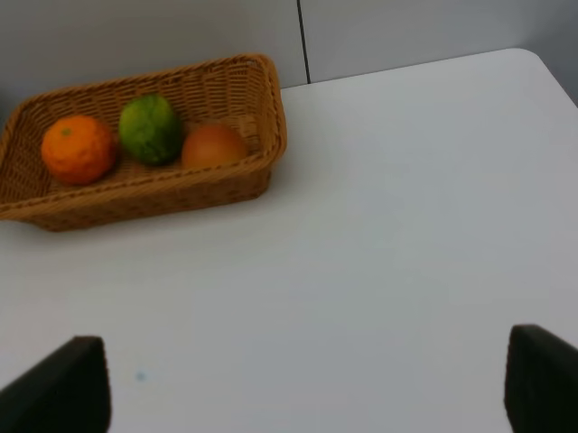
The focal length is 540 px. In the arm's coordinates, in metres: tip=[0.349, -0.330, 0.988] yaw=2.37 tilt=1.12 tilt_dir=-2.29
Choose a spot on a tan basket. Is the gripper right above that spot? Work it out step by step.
Tan basket: pixel (226, 185)
Going straight down, the gripper lands: below the image
Gap right in the image ≈ -0.090 m
Gap up in the image ≈ 0.311 m
Image right, in the arm's axes = (cos(yaw), sin(yaw)) = (cos(2.37), sin(2.37)) = (-0.717, 0.697)
Image up, in the arm's axes = (-sin(yaw), cos(yaw)) = (-0.697, -0.717)
Move = gap right × image right + gap up × image up = -0.090 × (-0.717, 0.697) + 0.311 × (-0.697, -0.717) = (-0.152, -0.286) m
New position = tip + move = (0.349, -0.330) + (-0.152, -0.286) = (0.197, -0.616) m
Length of the move = √((-0.152)² + (-0.286)²) = 0.324 m
Lined up (within 0.02 m)? 0.324 ≥ 0.02, so no
